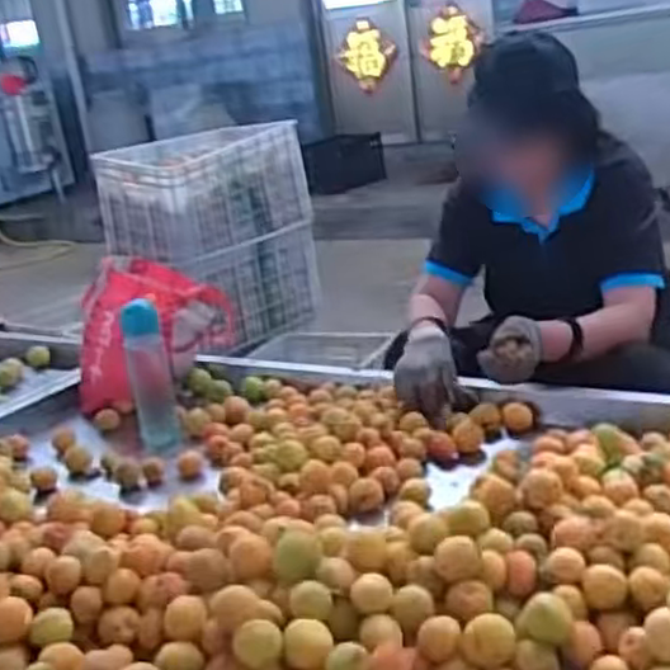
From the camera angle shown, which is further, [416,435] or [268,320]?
[268,320]

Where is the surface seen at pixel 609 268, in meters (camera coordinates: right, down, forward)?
(0.503, -0.122, 1.621)

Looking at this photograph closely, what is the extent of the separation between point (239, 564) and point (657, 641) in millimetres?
409

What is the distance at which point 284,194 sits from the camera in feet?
8.162

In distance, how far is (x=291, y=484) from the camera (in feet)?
4.013

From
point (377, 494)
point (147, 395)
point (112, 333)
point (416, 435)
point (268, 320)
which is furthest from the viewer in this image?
point (268, 320)

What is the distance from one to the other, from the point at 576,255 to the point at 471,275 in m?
0.203

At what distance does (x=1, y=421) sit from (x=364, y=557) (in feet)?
2.803

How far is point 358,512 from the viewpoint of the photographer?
46.55 inches

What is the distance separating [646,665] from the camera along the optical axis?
2.479 feet

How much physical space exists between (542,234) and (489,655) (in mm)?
981

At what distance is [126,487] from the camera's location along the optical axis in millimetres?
1344

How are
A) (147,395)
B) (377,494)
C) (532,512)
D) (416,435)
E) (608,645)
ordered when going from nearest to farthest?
(608,645) < (532,512) < (377,494) < (416,435) < (147,395)

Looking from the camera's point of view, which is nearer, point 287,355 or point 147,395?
point 147,395

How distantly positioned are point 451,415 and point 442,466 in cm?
9.0

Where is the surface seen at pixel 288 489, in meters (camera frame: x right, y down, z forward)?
(-0.064, 0.211, 1.211)

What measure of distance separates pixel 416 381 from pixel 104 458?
1.638 ft

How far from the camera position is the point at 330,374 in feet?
5.164

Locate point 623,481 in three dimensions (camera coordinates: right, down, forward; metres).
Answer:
(0.336, 0.170, 1.027)

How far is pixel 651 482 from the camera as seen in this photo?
1026 millimetres

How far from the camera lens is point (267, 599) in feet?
2.908

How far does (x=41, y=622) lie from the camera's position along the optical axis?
861mm

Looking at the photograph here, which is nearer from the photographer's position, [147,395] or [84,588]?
[84,588]
